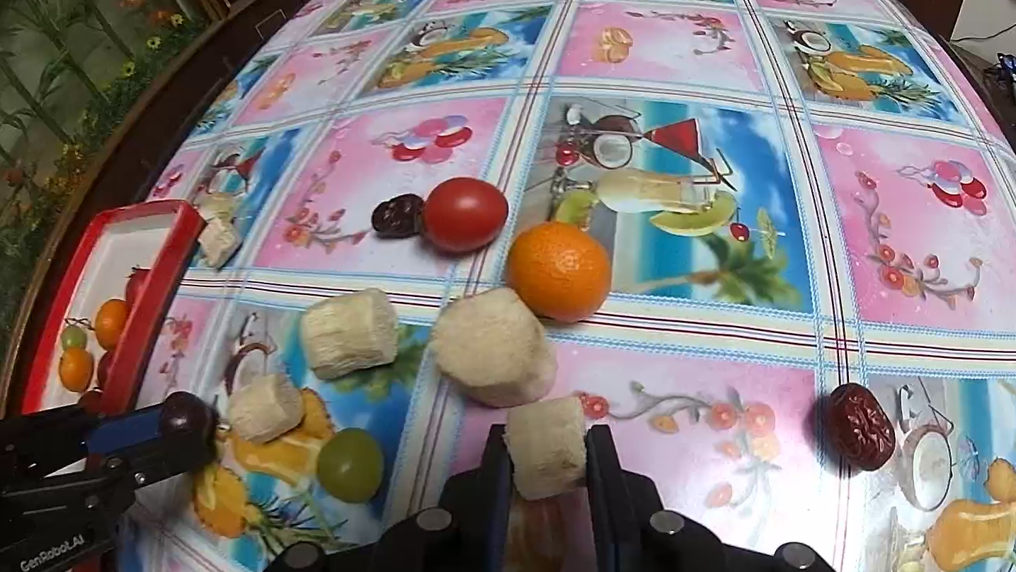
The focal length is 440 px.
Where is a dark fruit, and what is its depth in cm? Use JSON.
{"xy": [190, 417], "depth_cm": 14.3}
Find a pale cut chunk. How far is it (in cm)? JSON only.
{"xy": [546, 441], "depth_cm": 10.7}
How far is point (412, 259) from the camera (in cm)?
18.1
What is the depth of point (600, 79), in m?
0.217
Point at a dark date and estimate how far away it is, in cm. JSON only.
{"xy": [399, 215], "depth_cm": 17.6}
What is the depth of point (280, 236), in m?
0.204
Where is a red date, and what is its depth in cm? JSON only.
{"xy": [861, 436], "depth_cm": 10.6}
